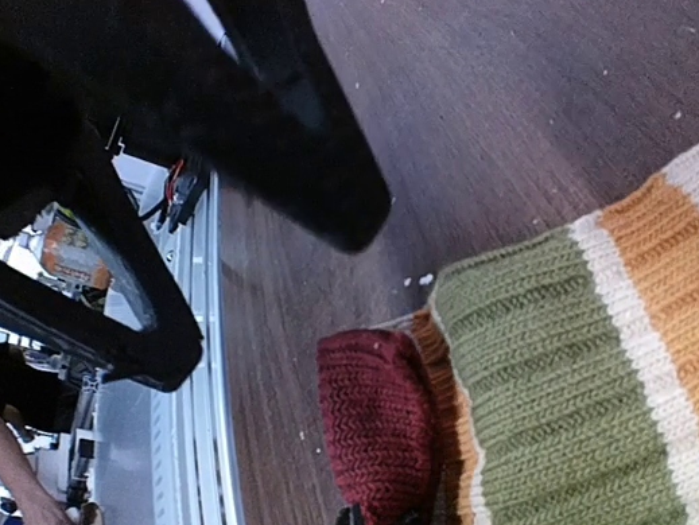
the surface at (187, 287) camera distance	303 mm
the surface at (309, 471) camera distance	138 mm
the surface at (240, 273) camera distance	227 mm
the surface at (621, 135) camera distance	81 mm
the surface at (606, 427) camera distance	62 mm
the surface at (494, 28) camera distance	121 mm
